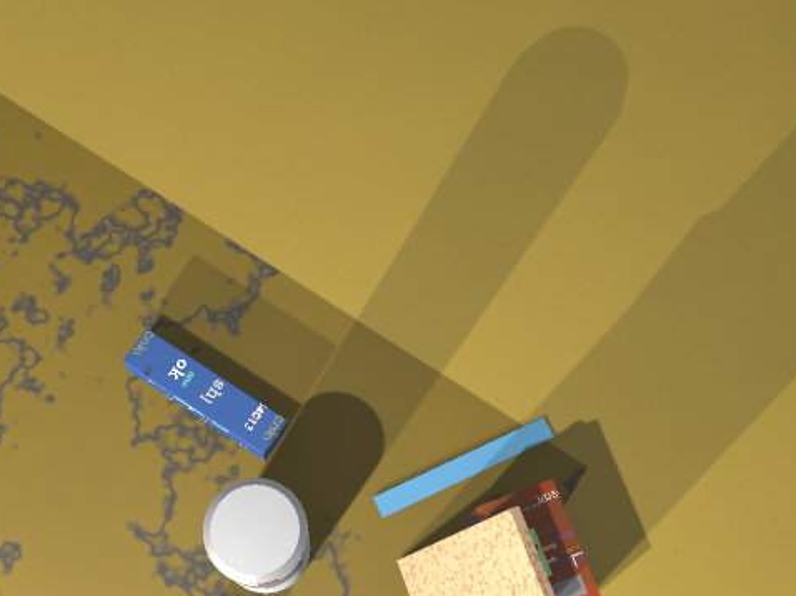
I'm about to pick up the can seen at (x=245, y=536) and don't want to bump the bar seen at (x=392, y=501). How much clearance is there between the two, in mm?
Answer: 46 mm.
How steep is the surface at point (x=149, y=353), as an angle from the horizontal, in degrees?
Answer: 0°.
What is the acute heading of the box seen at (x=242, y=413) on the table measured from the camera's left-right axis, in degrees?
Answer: 32°.
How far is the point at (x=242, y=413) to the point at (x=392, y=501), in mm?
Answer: 107 mm.
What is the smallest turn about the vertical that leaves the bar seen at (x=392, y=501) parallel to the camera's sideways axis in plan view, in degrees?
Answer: 26°.
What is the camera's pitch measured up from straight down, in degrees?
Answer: 17°.
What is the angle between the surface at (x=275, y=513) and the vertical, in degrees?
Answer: 90°.
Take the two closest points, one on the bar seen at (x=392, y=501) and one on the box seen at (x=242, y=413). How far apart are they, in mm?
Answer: 69 mm.
